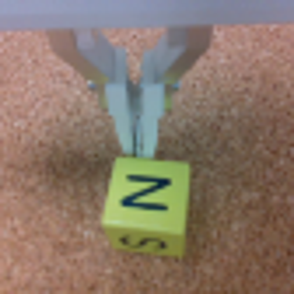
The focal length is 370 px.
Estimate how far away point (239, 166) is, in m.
0.200
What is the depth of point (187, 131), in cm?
21.6
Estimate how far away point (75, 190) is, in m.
0.200
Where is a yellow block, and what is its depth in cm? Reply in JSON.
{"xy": [145, 208], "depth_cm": 14.9}
